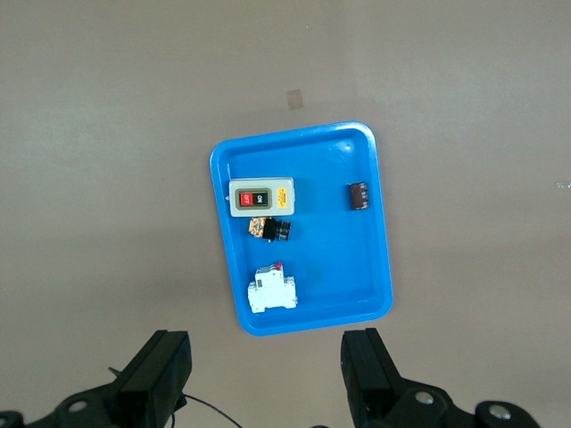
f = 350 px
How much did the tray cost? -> I can't tell the tray's price from a photo.
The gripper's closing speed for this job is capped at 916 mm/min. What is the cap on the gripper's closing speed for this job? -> The closing speed is capped at 916 mm/min.
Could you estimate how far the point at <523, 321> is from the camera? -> 62.2 centimetres
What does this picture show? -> A blue tray holding a push-button switch box, a white breaker-like module and two small dark parts sits on a plain greyish-beige surface, with black gripper fingers at the bottom edge.
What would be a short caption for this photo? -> Electrical parts in a blue tray
